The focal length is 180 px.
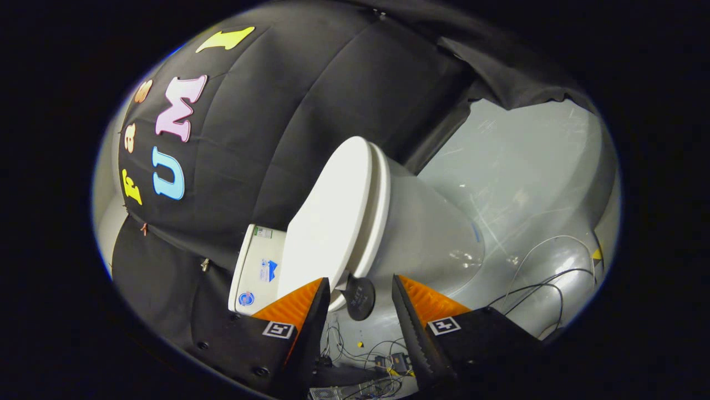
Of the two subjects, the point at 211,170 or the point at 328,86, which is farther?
the point at 211,170

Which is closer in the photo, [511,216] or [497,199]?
[511,216]

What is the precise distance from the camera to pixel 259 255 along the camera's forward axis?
19.42 inches

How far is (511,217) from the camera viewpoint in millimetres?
307

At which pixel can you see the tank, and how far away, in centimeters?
(258,269), 45.6 centimeters

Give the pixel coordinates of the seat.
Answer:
(376, 223)

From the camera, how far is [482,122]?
466mm

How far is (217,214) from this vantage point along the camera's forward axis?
0.755 metres

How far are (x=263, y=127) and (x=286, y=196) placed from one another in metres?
0.370

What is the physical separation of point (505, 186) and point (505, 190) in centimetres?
1.1

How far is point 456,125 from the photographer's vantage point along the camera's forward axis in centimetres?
61.1

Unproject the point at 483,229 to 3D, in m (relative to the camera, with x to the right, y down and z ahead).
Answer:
(0.297, 0.060, 0.361)

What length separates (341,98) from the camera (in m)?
0.539

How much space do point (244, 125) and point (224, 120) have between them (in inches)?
4.19

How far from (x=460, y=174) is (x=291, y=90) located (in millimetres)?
657

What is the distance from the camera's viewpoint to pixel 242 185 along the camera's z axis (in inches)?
27.39

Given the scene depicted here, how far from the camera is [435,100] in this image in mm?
586

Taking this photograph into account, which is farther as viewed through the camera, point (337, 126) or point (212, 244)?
point (212, 244)

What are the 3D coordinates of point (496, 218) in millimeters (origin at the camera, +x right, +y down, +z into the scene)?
(323, 29, 341)
